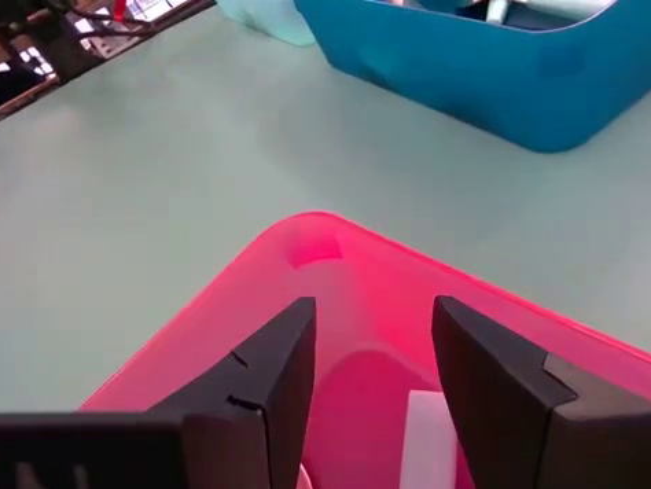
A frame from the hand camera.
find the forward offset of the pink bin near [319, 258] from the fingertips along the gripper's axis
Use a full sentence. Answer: Moving straight along its axis, the tool tip reaches the level of the pink bin near [319, 258] after 0.051 meters.
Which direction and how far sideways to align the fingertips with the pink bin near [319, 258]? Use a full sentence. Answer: The side-to-side move that centers the gripper on the pink bin near [319, 258] is 0.019 meters left.
